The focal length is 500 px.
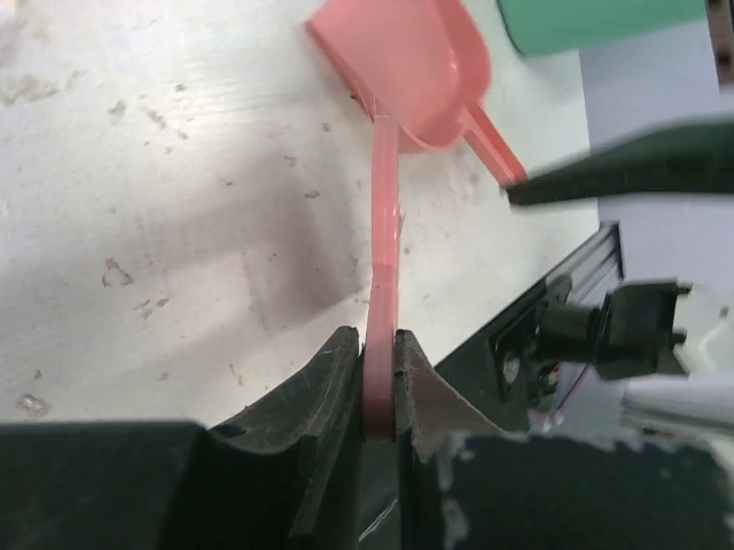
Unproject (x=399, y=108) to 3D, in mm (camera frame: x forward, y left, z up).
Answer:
(365, -24, 122)

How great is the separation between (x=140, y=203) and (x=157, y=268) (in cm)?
3.1

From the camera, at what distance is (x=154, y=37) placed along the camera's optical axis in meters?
0.236

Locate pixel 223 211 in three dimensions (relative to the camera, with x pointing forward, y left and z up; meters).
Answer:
(0.261, 0.074, 0.033)

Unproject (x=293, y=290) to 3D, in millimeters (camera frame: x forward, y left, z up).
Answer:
(294, 43, -9)

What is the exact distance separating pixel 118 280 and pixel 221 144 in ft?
0.282

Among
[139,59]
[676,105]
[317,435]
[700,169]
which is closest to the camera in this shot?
[317,435]

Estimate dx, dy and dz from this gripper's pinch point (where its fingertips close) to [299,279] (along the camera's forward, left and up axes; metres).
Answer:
(0.149, 0.043, 0.016)

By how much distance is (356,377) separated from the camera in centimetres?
10.6

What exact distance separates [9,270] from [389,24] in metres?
0.284

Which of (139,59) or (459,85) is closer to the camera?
(139,59)

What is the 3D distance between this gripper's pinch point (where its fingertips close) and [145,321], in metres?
0.133

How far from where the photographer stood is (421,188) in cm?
38.5

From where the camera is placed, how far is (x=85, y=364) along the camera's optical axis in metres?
0.213

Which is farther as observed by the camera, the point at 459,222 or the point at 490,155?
the point at 459,222

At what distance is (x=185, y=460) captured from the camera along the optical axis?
34 millimetres

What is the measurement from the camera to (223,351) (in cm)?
26.0

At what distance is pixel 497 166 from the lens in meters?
0.404

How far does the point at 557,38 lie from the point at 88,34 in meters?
0.415

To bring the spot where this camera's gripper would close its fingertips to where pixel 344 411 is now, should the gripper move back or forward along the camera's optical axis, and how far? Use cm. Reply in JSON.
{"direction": "back", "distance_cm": 6.2}

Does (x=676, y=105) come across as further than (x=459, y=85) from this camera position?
Yes

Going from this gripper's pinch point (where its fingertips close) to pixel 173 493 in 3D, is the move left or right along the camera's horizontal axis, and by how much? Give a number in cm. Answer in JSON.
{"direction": "left", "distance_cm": 1.6}

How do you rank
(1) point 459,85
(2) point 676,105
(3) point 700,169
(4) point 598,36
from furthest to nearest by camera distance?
(2) point 676,105 > (4) point 598,36 > (1) point 459,85 > (3) point 700,169

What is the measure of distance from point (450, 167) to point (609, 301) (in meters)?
0.206

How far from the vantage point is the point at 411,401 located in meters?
0.087

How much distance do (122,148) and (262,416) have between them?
18.8 centimetres

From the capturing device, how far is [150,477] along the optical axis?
0.033 metres
